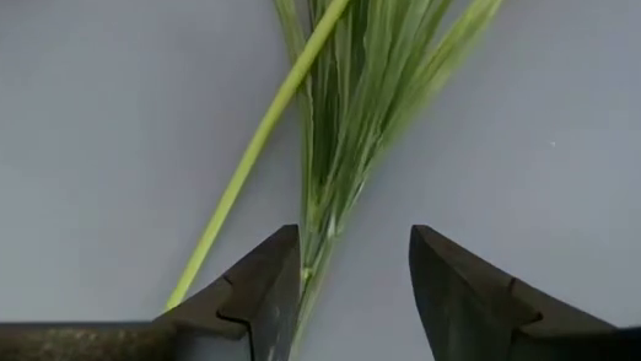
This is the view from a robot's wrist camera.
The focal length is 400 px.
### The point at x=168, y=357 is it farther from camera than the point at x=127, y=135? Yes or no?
no

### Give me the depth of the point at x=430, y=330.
9 cm

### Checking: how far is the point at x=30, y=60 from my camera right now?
12 cm

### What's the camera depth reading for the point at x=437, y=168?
14 cm

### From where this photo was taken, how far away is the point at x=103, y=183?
13 cm

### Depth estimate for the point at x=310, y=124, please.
13 cm

